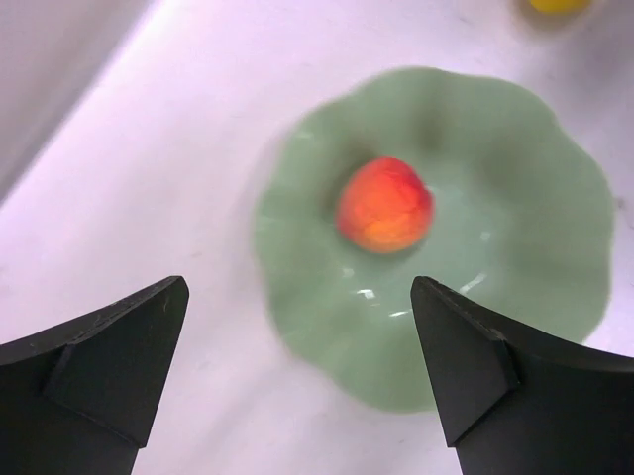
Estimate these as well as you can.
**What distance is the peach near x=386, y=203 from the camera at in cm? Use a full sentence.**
In camera coordinates, the peach near x=386, y=203 has a depth of 25.0 cm.

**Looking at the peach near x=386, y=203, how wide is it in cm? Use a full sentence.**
The real-world width of the peach near x=386, y=203 is close to 6.4 cm.

